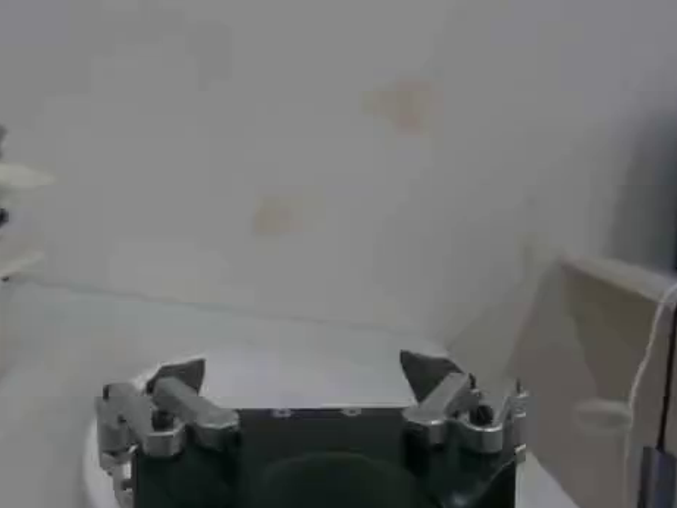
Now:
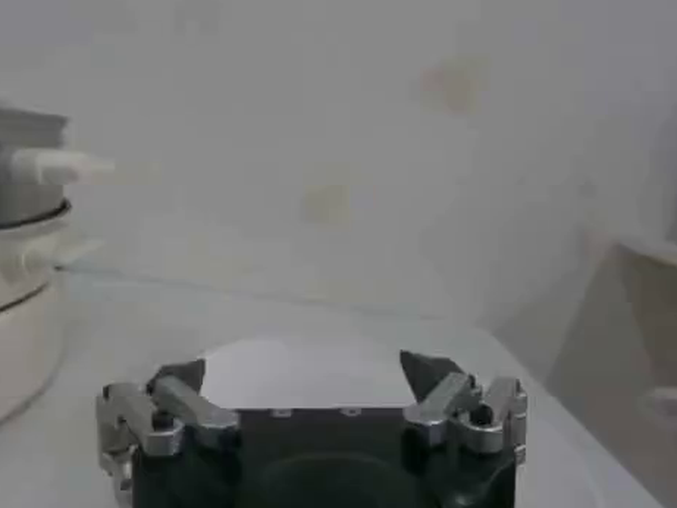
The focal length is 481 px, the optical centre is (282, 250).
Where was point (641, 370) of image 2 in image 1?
[580, 381]
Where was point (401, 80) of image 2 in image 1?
[354, 97]
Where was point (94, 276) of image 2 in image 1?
[44, 287]
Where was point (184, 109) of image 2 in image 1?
[138, 120]
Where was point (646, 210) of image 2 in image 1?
[584, 228]
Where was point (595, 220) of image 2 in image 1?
[537, 237]
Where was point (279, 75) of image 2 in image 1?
[234, 89]
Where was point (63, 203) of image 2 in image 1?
[1, 215]
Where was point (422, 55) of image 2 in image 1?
[373, 74]
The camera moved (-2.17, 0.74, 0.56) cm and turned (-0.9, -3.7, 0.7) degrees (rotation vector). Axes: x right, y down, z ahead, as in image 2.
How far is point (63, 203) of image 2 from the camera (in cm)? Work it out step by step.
Same point in image 1: (1, 215)
Lens distortion: small
Without the rotation = (1, 215) rotated by (0.9, 3.7, -0.7) degrees = (40, 212)
Disparity in x = 40 − 63 = -23 px
Pixels from centre = 40 − 282 = -242 px
Depth = (focal length × move right − pixels from centre × move ahead) / disparity = (481 × (-2.17) − (-242) × 0.56) / (-23) = (-1043.77 − (-135.52)) / (-23) = -908.25 / (-23) = 39.5 cm
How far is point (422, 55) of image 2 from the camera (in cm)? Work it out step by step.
Same point in image 1: (373, 74)
Lens distortion: small
Without the rotation = (373, 74) rotated by (0.9, 3.7, -0.7) degrees = (404, 61)
Disparity in x = 404 − 422 = -18 px
Pixels from centre = 404 − 282 = 122 px
Depth = (focal length × move right − pixels from centre × move ahead) / disparity = (481 × (-2.17) − 122 × 0.56) / (-18) = (-1043.77 − 68.32) / (-18) = -1112.09 / (-18) = 61.8 cm
